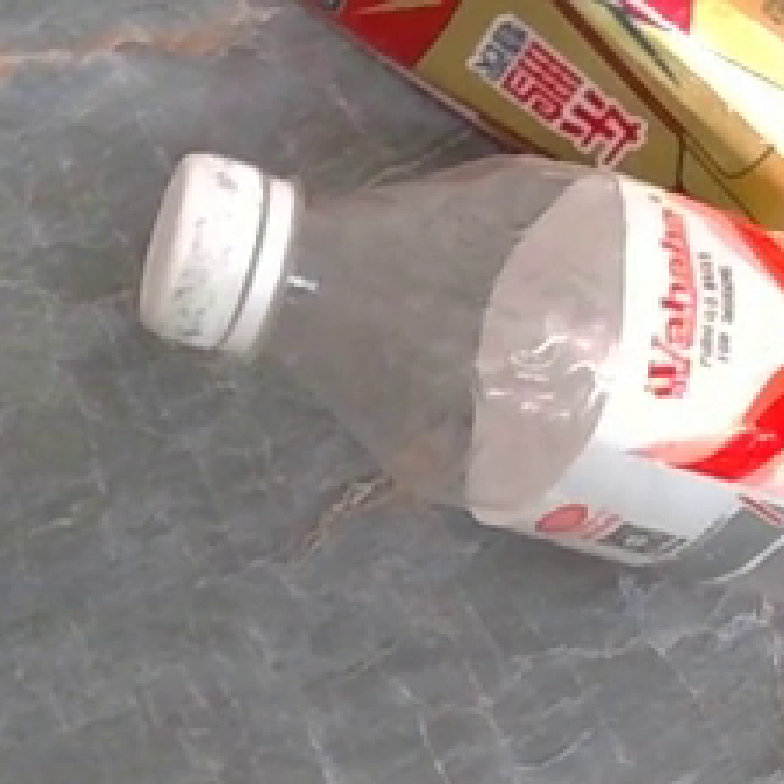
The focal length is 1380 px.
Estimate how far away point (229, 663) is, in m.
0.244
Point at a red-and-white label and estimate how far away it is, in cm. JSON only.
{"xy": [712, 456], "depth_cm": 23.5}
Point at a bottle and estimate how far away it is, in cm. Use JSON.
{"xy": [572, 351], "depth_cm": 22.6}
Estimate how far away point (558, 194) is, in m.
0.235
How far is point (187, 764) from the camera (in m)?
0.234
